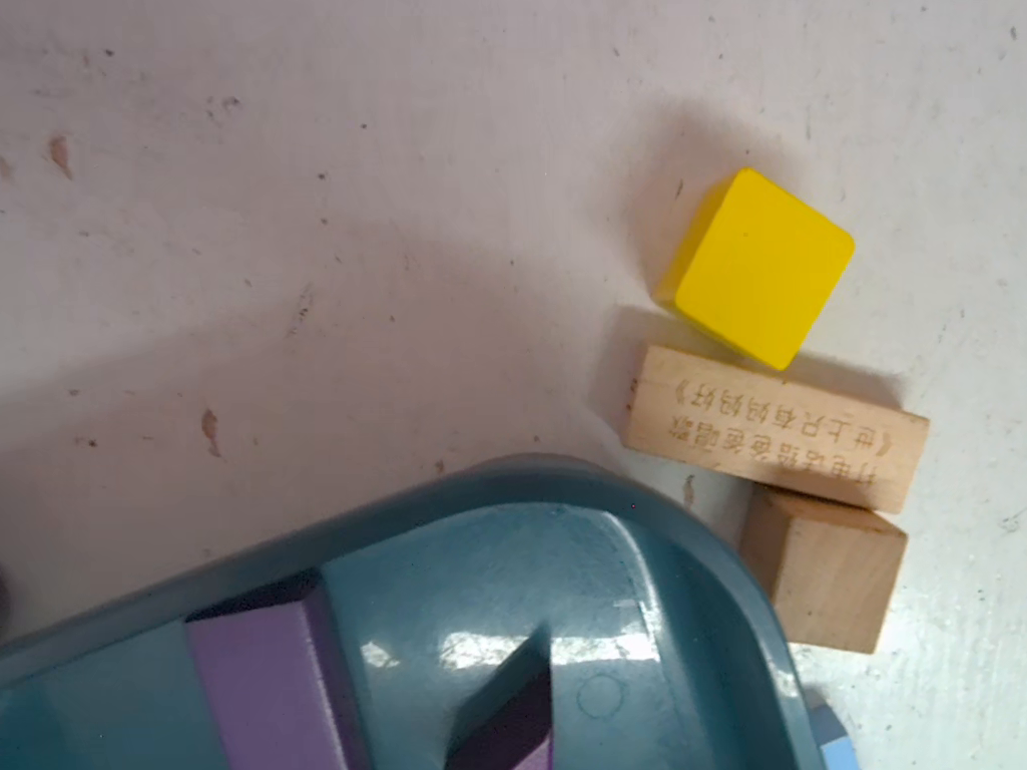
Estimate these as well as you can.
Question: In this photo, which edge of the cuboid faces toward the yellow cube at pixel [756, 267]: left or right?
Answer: right

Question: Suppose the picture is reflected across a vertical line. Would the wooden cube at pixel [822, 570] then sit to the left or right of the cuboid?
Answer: left

